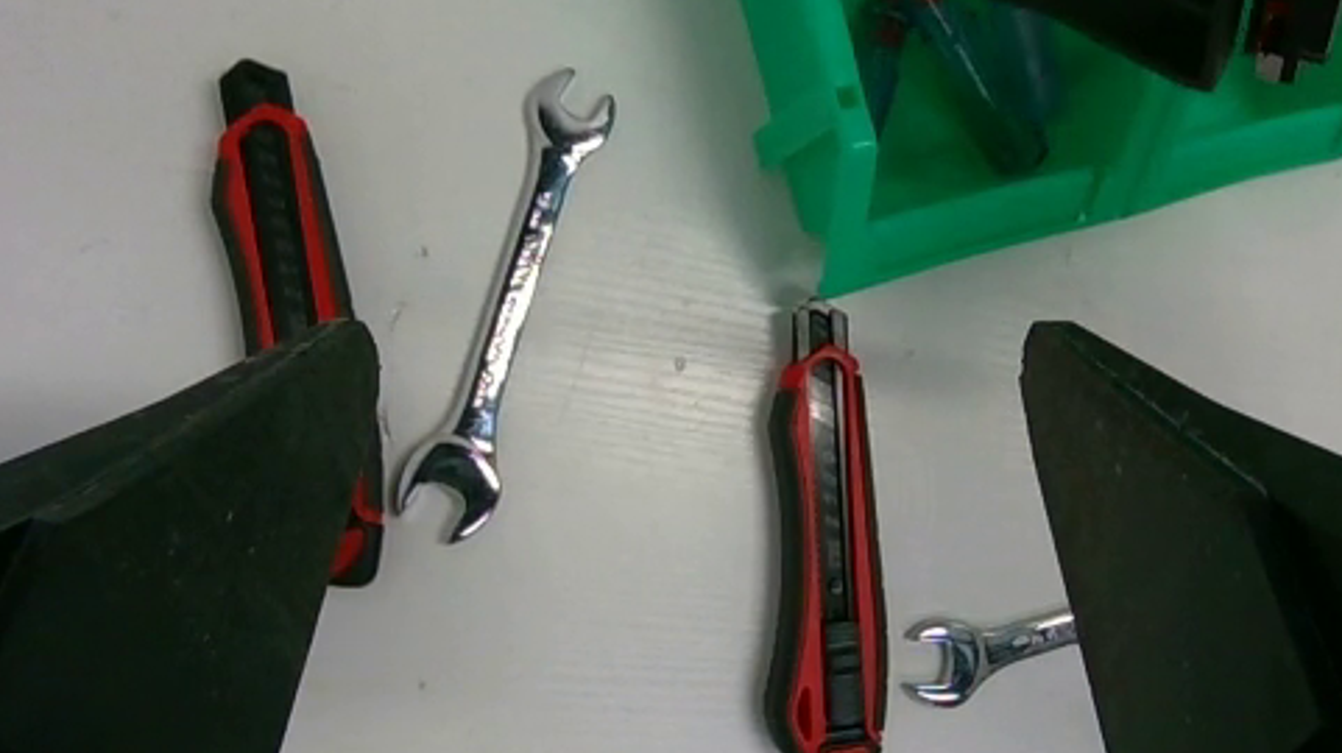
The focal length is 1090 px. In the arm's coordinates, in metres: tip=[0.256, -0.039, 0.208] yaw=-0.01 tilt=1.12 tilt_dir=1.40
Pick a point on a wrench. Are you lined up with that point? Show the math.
Wrench: pixel (456, 461)
Where the gripper would land, going straight down: (523, 408)
Offset right in the picture ≈ -0.021 m
Offset up in the picture ≈ -0.016 m
Picture right, in the arm's axes = (cos(yaw), sin(yaw)) = (cos(-0.01), sin(-0.01)) = (1.000, -0.010)
Picture up, in the arm's axes = (-sin(yaw), cos(yaw)) = (0.010, 1.000)
Move = offset right × picture right + offset up × picture up = -0.021 × (1.000, -0.010) + (-0.016) × (0.010, 1.000) = (-0.021, -0.016) m
Target = tip + move = (0.256, -0.039) + (-0.021, -0.016) = (0.235, -0.055) m
Length of the move = √((-0.021)² + (-0.016)²) = 0.026 m
Lined up (within 0.02 m)? 0.026 ≥ 0.02, so no
